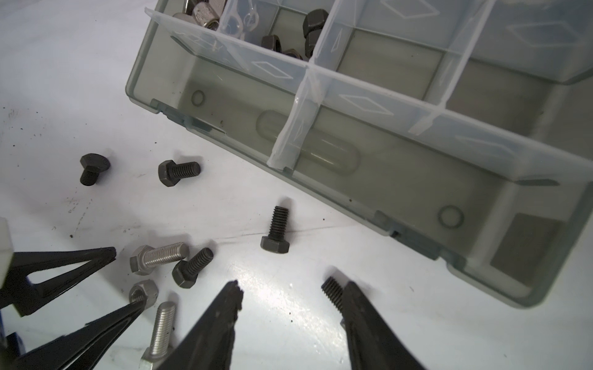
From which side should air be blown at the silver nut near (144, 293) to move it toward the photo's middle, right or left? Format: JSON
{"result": "left"}
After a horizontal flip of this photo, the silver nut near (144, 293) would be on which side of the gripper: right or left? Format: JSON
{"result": "right"}
